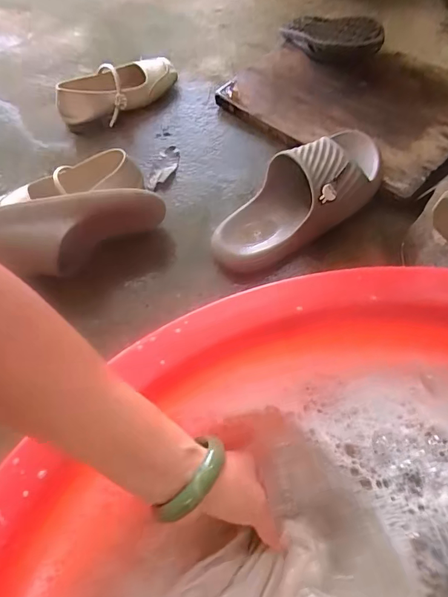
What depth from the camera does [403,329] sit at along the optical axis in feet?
1.228

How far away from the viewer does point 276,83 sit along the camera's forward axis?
761 mm

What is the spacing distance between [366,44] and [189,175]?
358mm

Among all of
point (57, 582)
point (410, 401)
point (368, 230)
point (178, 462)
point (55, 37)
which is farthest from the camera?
point (55, 37)

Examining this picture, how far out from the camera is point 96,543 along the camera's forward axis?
0.345 meters

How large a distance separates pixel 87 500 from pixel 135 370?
0.115 meters

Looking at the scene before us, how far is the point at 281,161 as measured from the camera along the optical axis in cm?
58.3

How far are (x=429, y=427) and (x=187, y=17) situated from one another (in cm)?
84.3

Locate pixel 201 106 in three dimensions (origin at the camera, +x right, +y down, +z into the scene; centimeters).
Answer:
(-4.0, -33.8, 76.3)

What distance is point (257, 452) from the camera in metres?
0.379

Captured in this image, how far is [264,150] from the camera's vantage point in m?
0.689

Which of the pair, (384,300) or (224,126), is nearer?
(384,300)

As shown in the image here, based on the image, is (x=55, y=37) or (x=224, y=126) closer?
(x=224, y=126)

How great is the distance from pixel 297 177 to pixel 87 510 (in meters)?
0.458

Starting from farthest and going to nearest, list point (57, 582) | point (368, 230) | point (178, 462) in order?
point (368, 230) > point (57, 582) > point (178, 462)

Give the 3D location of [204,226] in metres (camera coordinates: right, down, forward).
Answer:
(-0.028, -0.104, 0.627)

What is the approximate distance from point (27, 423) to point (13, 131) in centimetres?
63.8

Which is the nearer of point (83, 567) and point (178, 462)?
point (178, 462)

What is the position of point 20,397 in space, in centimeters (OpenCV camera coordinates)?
(-12.7, 6.2, 27.2)

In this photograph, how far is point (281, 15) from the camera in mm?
889

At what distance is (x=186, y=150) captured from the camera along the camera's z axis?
0.709m

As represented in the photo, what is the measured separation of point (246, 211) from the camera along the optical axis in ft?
2.017

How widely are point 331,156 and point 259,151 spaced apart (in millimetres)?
149
